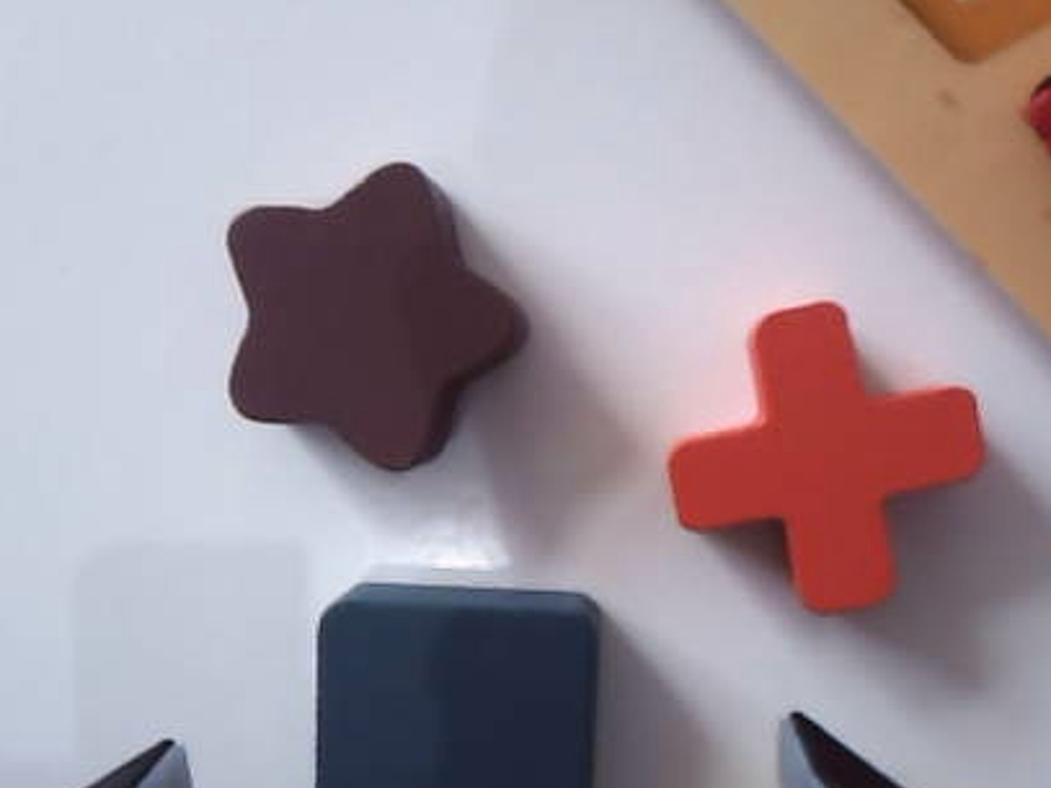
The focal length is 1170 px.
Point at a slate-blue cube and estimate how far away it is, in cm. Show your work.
Pixel: (458, 691)
Edge pixels: (319, 723), (593, 735)
Size in pixels = sqrt((593 - 319)^2 + (735 - 723)^2) = 274 px
Physical size: about 3.4 cm
Depth = focal length * physical size / size in pixels = 1170 * 3.4 / 274 = 14.5 cm
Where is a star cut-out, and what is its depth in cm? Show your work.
Pixel: (370, 321)
Edge pixels: (327, 206), (412, 467)
Size in pixels = sqrt((412 - 327)^2 + (467 - 206)^2) = 274 px
Physical size: about 3.1 cm
Depth = focal length * physical size / size in pixels = 1170 * 3.1 / 274 = 13.2 cm
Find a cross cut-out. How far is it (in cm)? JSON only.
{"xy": [830, 450], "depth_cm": 13.6}
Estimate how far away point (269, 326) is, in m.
0.139
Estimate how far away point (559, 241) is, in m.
0.147
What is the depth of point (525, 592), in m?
0.152
